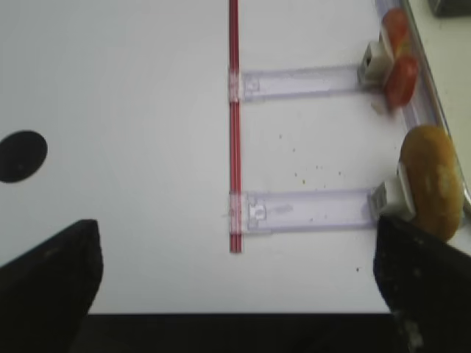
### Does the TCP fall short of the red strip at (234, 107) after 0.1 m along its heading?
yes

